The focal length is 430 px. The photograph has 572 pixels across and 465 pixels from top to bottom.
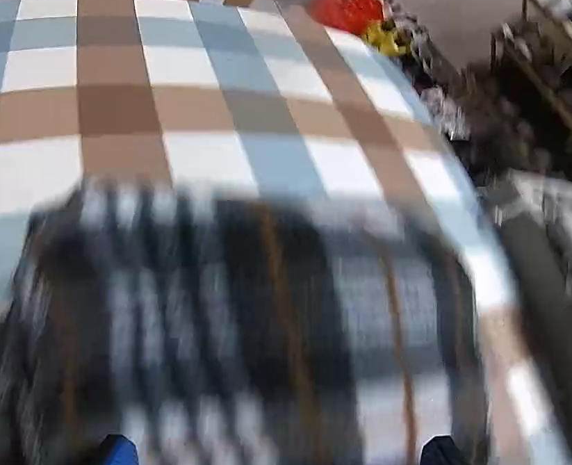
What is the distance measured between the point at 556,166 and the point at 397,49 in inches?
28.28

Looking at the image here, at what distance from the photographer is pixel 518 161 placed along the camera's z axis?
51.38 inches

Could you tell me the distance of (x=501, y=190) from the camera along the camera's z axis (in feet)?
1.43

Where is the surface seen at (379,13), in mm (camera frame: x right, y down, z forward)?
(391, -960, 1627)

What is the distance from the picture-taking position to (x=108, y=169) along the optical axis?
27.4cm

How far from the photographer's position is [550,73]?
1144mm

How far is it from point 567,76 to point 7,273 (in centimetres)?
151.4

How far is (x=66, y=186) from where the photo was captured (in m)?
0.25

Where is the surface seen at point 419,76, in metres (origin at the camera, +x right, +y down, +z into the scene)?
(0.479, -0.592, 1.443)

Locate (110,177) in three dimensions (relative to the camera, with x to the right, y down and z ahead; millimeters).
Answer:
(-117, -41, 270)

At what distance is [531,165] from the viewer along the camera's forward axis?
1.26 meters

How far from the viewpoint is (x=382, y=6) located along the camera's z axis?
1.68m

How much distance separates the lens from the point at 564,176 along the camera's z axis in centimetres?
117.2

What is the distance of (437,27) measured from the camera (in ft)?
5.81
